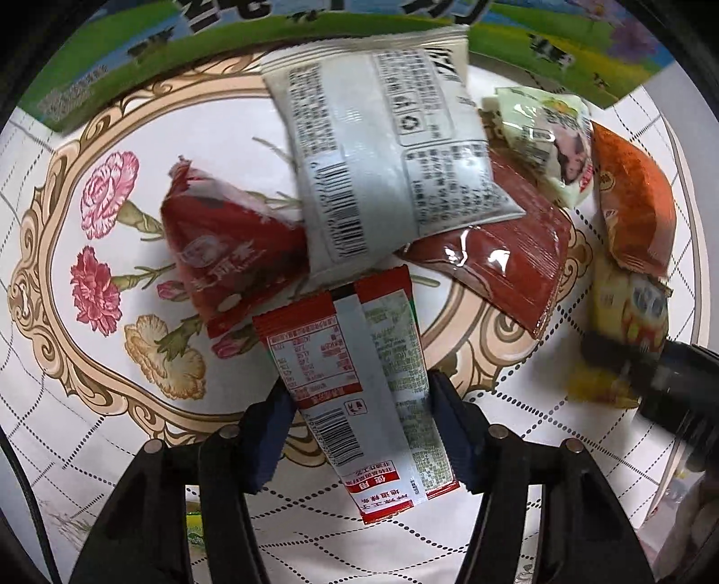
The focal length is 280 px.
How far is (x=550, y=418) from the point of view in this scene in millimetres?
118

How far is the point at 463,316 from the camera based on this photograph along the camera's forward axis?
103 mm

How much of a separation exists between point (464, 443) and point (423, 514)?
96 millimetres

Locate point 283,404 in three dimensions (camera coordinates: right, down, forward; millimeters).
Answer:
(-27, 34, 88)

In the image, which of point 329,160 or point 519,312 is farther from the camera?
point 519,312

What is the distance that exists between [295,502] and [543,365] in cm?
14.4

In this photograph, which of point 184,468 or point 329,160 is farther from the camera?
point 329,160

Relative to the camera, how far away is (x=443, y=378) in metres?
0.10

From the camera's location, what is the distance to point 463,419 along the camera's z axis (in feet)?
0.25

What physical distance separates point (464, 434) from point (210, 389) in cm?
9.6

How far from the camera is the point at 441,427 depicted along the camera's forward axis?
8.9 centimetres

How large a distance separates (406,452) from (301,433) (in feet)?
0.15

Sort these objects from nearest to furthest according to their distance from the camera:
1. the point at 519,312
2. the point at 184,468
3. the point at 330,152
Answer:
the point at 184,468 < the point at 330,152 < the point at 519,312

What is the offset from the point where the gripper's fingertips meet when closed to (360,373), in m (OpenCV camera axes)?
(0.000, -0.012, -0.040)

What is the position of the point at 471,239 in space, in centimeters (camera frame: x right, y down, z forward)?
(4.1, -2.4, 9.5)

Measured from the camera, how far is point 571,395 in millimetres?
118

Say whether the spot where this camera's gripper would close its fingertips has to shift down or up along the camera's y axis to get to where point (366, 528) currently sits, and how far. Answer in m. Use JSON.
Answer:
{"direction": "down", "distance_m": 0.095}

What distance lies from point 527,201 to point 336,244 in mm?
81

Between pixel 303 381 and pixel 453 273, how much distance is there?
6.6 centimetres

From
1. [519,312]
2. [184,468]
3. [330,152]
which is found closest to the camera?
[184,468]

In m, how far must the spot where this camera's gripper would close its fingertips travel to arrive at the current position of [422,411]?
0.04

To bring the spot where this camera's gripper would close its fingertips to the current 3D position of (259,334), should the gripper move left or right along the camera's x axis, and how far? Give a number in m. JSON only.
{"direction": "left", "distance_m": 0.033}

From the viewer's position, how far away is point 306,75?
7.1 centimetres

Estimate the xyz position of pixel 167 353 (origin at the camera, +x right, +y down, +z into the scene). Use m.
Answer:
(-0.080, 0.020, 0.093)

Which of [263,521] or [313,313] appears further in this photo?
[263,521]

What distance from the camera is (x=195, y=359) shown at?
0.312 ft

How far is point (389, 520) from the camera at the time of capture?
121 mm
